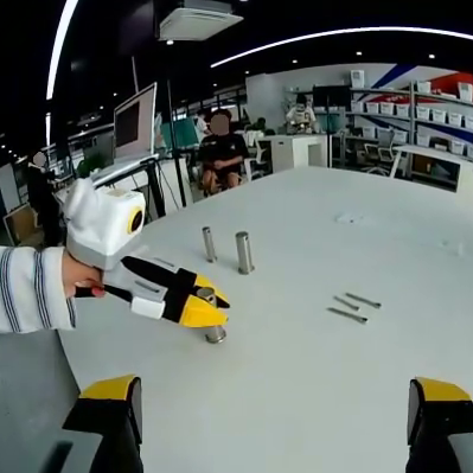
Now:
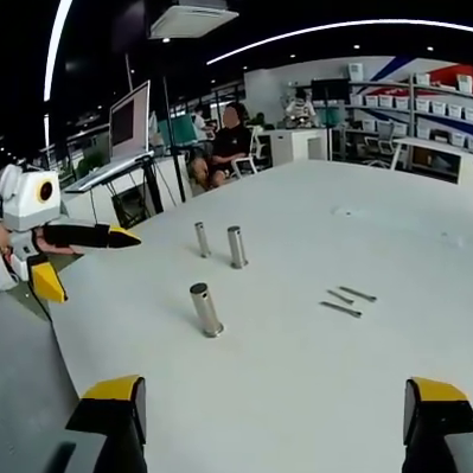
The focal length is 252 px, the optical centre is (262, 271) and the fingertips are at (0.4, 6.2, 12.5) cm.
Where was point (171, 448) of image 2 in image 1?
[171, 451]
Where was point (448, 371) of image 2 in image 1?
[451, 372]
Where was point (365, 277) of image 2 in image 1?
[369, 284]
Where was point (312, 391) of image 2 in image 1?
[319, 395]
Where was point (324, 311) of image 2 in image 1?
[330, 317]
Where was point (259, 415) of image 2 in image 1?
[266, 418]
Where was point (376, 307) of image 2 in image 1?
[380, 313]
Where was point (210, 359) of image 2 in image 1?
[215, 363]
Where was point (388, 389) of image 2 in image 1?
[392, 392]
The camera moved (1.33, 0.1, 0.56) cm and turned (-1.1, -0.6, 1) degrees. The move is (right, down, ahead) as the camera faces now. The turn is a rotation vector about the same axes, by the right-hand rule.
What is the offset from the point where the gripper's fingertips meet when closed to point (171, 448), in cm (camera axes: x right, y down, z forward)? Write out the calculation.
Same point in image 1: (171, 451)
Lens distortion: too large to triangulate
Estimated depth ≈ 16.9 cm
Right of the camera ≈ -8.0 cm
Down from the camera ≈ 15.5 cm
From the fingertips = (right, down, depth) - fingertips = (-8.0, 15.5, 16.9) - (0.4, 6.2, 12.5) = (-8.4, 9.3, 4.4) cm
Is that point where the fingertips would close? no
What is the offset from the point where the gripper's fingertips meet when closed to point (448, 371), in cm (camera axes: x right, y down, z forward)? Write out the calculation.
Same point in image 1: (451, 372)
Lens distortion: too large to triangulate
Estimated depth ≈ 19.3 cm
Right of the camera ≈ 19.3 cm
Down from the camera ≈ 10.4 cm
From the fingertips = (right, down, depth) - fingertips = (19.3, 10.4, 19.3) - (0.4, 6.2, 12.5) = (18.9, 4.2, 6.8) cm
Is that point where the fingertips would close? no
